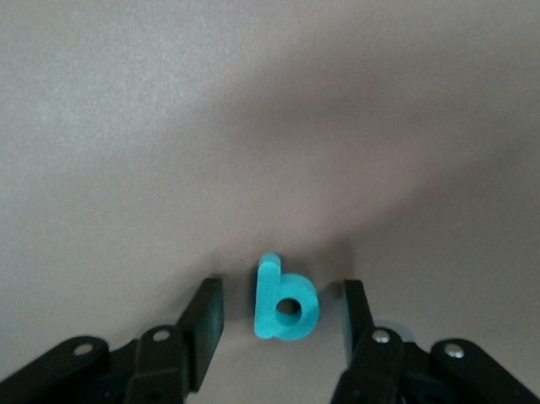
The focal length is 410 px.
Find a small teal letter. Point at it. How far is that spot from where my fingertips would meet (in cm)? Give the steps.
Where the fingertips would meet: at (285, 302), depth ≈ 16.4 cm
Small teal letter: at (275, 286), depth ≈ 15.2 cm
Forward = object depth - fingertip depth = 15.2 - 16.4 = -1.2 cm
Right of the fingertips ≈ -0.3 cm
Down from the fingertips ≈ -1.0 cm
Distance = √(forward² + right² + down²) = √((-1.2)² + (-0.3)² + (-1.0)²) = 1.6 cm
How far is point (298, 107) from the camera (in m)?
0.149
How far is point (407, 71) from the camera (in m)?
0.148
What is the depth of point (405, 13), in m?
0.144
